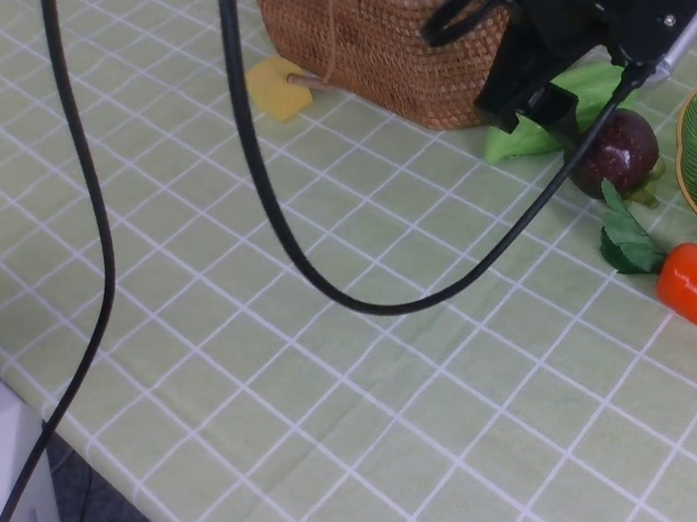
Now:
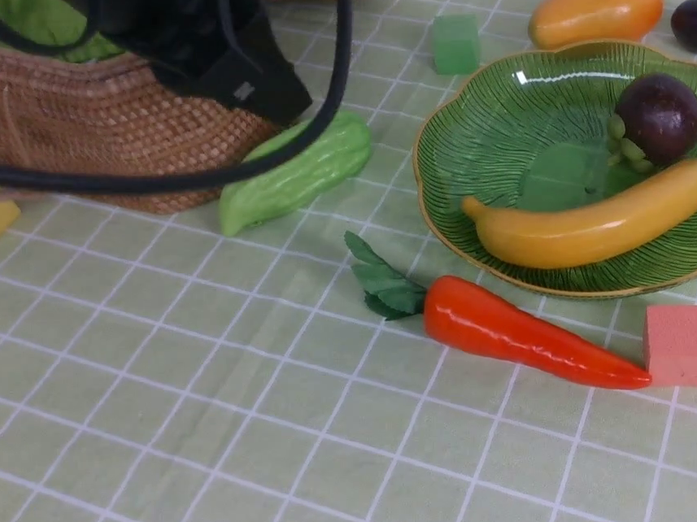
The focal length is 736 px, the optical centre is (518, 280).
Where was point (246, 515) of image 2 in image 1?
[461, 415]
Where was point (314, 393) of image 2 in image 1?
[539, 323]
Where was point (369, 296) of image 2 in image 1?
[608, 246]
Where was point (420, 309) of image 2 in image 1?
[656, 270]
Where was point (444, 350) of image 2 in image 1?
[668, 314]
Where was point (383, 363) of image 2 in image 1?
[607, 312]
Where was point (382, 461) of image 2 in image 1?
[591, 402]
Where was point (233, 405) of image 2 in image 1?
[466, 314]
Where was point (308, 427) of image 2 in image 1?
[528, 352]
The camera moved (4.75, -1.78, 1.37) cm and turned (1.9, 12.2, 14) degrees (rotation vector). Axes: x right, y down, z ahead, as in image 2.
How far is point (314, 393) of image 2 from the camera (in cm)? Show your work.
Match in image 1: (539, 323)
Lens distortion: small
Without the rotation = (539, 323) rotated by (-1.9, -12.2, -14) degrees = (395, 361)
Disparity in x = 395 - 314 = 81 px
Pixels from centre = 395 - 518 = -123 px
Depth = (focal length * move right - pixels from centre * move ahead) / disparity = (736 * 4.75 - (-123) * 1.37) / 81 = (3496 - (-168.51)) / 81 = 3664.51 / 81 = 45.2 cm
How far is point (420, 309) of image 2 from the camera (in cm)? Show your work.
Match in image 1: (656, 270)
Lens distortion: small
Without the rotation = (656, 270) rotated by (-1.9, -12.2, -14) degrees = (496, 281)
Disparity in x = 496 - 420 = 76 px
Pixels from centre = 496 - 518 = -22 px
Depth = (focal length * move right - pixels from centre * move ahead) / disparity = (736 * 4.75 - (-22) * 1.37) / 76 = (3496 - (-30.14)) / 76 = 3526.14 / 76 = 46.4 cm
